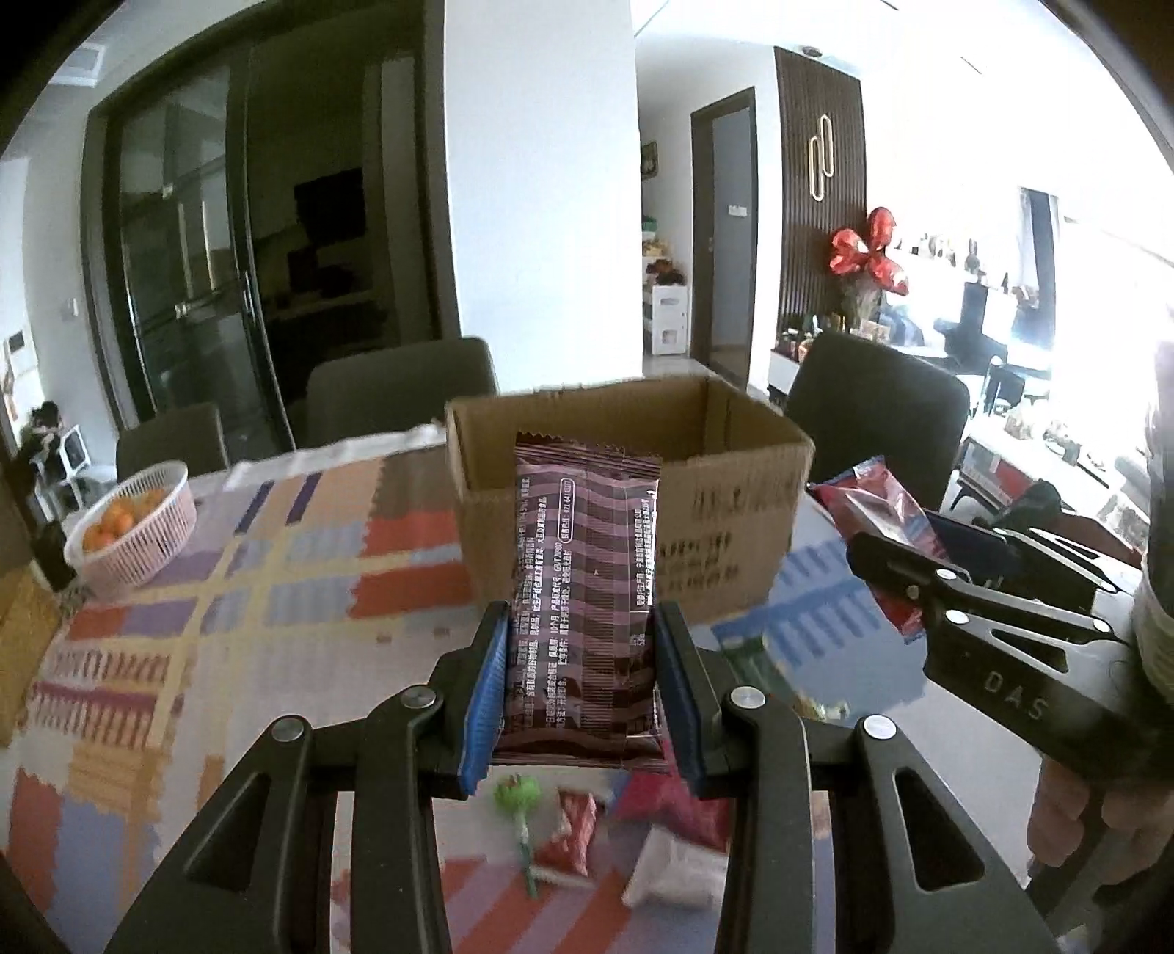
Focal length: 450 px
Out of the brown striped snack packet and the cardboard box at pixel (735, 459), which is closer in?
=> the brown striped snack packet
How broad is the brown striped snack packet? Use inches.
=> approximately 1.4 in
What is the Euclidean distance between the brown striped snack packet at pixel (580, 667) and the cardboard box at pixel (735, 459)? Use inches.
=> approximately 7.3 in
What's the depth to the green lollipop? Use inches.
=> approximately 8.2 in
